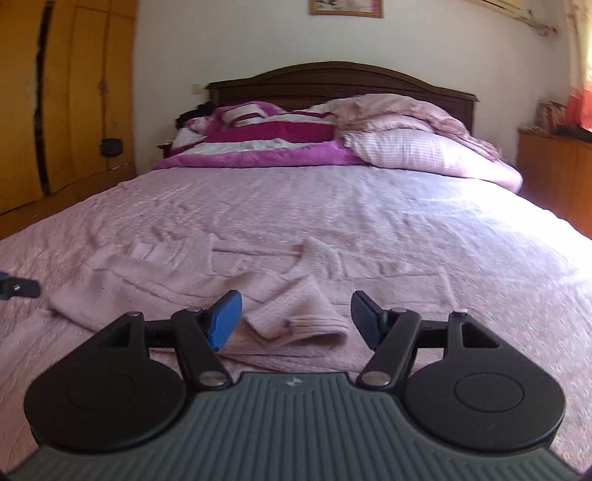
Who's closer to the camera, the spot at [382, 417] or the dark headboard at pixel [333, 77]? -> Between the spot at [382, 417] and the dark headboard at pixel [333, 77], the one closer to the camera is the spot at [382, 417].
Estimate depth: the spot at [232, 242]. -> The picture puts the spot at [232, 242] at a depth of 1.4 feet.
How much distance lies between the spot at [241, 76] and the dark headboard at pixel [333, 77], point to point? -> From the spot at [241, 76] to the dark headboard at pixel [333, 77] it is 2.4 feet.
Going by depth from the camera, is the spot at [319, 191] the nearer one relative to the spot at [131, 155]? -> yes
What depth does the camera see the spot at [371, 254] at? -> The camera is separated from the spot at [371, 254] by 1.3 feet.
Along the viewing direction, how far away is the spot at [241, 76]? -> The camera is separated from the spot at [241, 76] by 6.4 feet.
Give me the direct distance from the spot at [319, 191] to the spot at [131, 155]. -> As the crow flies, the spot at [319, 191] to the spot at [131, 155] is 7.9 feet.
